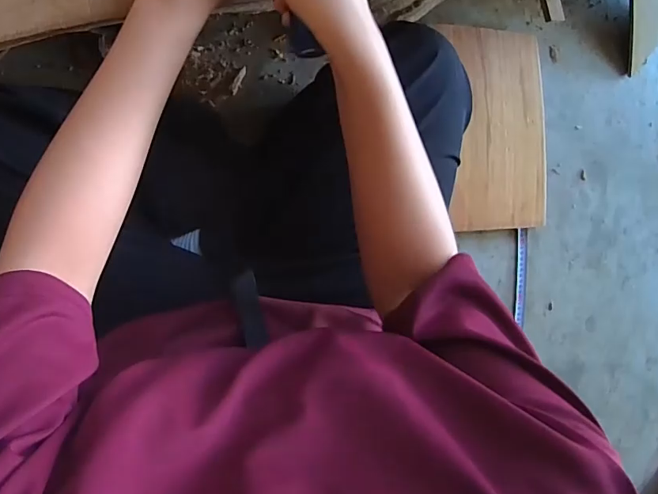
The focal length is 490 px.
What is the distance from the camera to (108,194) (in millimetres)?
309

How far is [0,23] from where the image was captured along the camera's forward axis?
315 millimetres

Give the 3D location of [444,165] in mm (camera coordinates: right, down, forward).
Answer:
(129, -84, 519)

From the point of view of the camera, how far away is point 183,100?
2.104ft

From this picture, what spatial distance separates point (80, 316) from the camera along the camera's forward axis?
300 mm

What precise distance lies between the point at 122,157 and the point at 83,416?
7.00 inches

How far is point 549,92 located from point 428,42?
444 mm

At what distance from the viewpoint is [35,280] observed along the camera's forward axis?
272mm

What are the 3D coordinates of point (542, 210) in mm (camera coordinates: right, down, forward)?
(387, -52, 809)

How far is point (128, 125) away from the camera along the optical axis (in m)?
0.305

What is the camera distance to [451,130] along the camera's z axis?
1.676 ft

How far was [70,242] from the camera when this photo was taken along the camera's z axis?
290mm

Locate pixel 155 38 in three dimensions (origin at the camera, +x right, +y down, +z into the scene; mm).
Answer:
(-117, -146, 302)

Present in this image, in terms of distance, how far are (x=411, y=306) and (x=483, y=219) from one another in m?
0.464

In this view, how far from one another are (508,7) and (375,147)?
632 mm

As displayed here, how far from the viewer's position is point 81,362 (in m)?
0.284
